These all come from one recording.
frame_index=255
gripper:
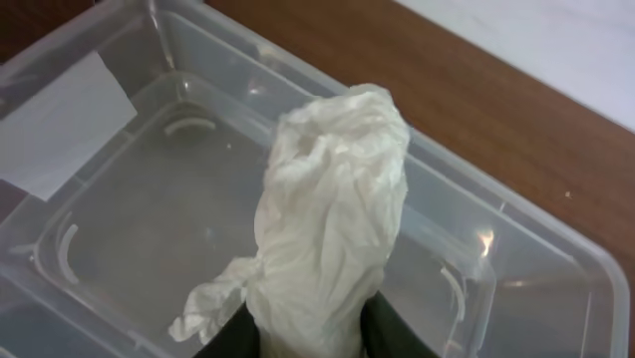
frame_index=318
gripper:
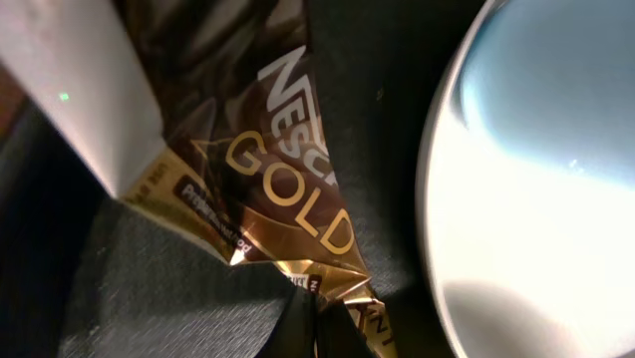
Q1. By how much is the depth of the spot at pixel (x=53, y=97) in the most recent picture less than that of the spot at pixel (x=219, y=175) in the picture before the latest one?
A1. 178 millimeters

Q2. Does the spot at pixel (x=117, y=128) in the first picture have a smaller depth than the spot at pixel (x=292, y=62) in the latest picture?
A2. nope

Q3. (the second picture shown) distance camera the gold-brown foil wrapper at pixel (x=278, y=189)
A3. 93 millimeters

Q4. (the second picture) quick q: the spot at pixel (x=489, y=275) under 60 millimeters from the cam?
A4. nope

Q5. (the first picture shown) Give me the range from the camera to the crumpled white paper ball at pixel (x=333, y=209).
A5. 83 millimeters

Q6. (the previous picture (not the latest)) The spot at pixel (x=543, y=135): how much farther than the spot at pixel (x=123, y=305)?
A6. 124 millimeters

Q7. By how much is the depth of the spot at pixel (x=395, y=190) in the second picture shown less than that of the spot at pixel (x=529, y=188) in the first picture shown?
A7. 198 millimeters

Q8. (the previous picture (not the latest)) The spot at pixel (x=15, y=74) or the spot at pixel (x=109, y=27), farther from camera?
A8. the spot at pixel (x=109, y=27)

